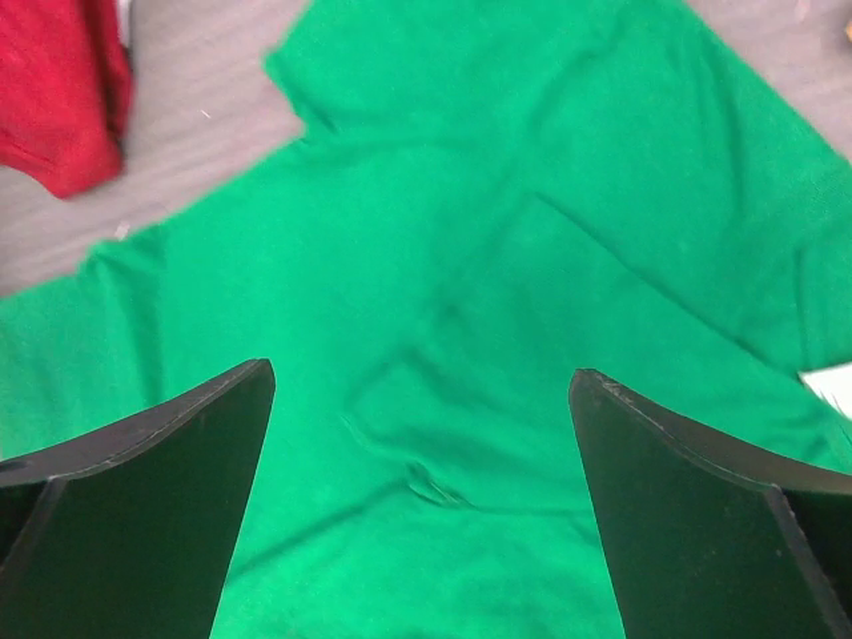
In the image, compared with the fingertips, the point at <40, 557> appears lower.
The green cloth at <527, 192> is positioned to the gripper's right.
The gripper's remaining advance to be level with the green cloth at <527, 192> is 14.2 cm.
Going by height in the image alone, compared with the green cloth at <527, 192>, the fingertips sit lower.
